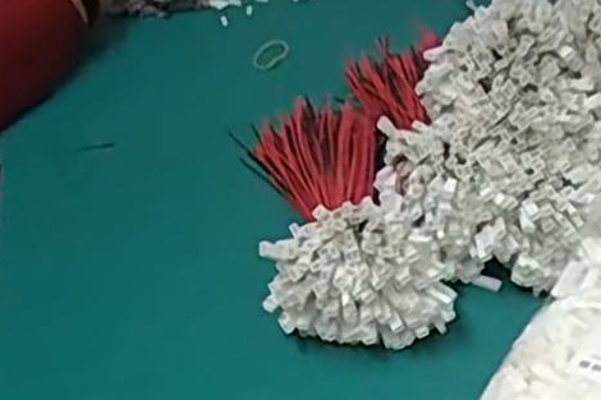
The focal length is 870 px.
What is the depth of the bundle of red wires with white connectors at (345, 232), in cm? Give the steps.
Edge pixels: (348, 103), (348, 344)
Physical span ≈ 15.6 cm
Span in the image = 344 - 103 = 241 px
Depth = focal length · physical span / span in the image = 870 · 15.6 / 241 = 56.3 cm
